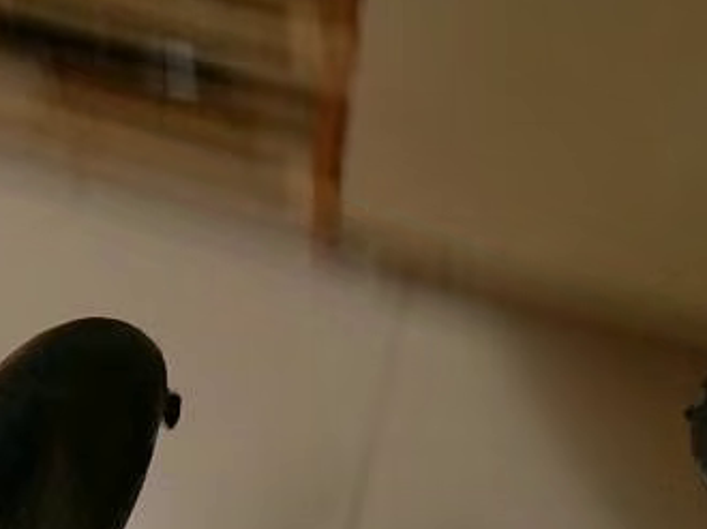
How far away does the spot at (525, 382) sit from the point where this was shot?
32.5 in

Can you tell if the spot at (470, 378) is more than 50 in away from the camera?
no

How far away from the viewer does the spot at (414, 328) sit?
33.1 in

